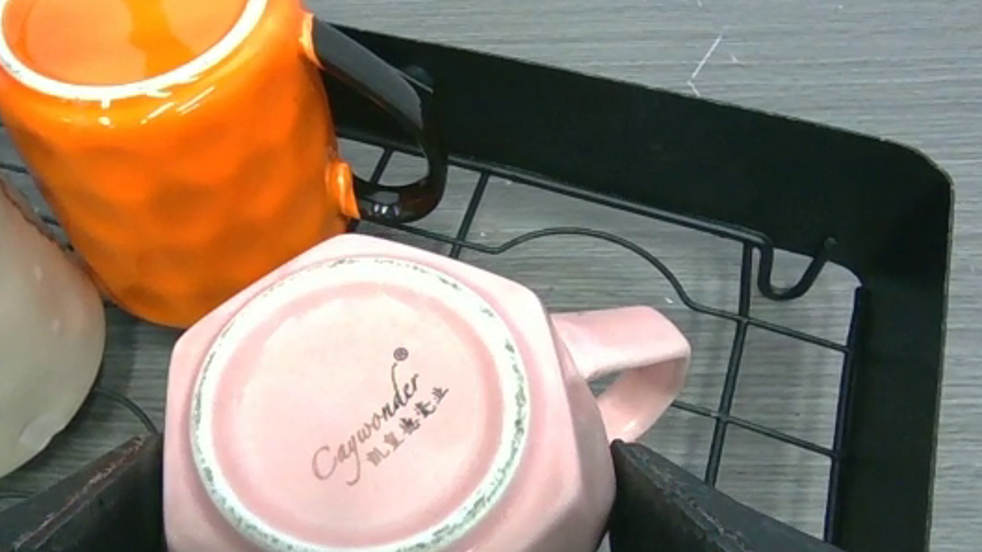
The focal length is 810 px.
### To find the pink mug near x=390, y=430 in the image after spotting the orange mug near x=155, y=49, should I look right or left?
Right.

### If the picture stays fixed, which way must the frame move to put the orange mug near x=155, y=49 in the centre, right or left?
Left.

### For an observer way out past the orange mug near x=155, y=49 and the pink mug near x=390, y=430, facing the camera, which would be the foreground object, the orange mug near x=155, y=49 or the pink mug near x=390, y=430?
The orange mug.

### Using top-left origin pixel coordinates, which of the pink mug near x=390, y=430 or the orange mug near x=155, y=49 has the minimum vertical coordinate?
The orange mug.

